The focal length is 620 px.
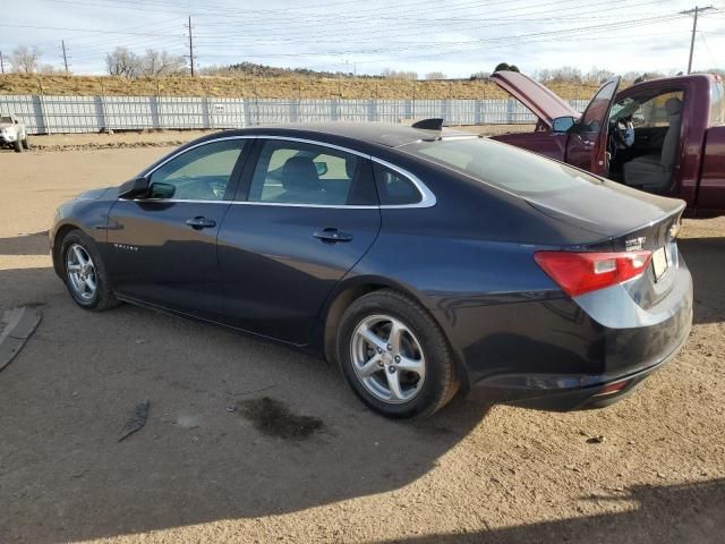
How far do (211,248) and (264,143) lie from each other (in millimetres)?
779

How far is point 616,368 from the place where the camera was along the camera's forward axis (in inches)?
113

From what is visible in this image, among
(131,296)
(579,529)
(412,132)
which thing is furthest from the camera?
(131,296)

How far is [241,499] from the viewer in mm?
2820

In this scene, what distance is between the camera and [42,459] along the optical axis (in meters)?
3.12

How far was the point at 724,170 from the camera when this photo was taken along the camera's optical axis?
21.3 feet

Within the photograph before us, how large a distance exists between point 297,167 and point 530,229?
1.63m

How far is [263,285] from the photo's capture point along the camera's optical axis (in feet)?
12.7

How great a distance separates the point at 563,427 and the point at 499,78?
5.41m

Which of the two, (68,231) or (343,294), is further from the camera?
(68,231)

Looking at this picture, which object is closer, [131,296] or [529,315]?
[529,315]

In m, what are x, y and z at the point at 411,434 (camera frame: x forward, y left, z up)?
(3.35, -0.27, -0.88)

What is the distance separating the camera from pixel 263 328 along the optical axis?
3967 mm

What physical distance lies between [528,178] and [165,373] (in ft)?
8.59

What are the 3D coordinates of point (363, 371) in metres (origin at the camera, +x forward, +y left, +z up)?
(3.52, 0.00, -0.56)

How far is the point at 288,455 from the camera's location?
317cm

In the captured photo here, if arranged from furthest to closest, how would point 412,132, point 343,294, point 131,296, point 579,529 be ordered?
1. point 131,296
2. point 412,132
3. point 343,294
4. point 579,529

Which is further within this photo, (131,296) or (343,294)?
(131,296)

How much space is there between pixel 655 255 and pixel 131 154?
2208cm

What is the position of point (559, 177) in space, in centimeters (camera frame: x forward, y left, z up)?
(378, -120, 58)

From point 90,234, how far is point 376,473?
333 cm

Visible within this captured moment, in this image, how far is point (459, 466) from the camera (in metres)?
3.08

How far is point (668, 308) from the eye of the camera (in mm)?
3107
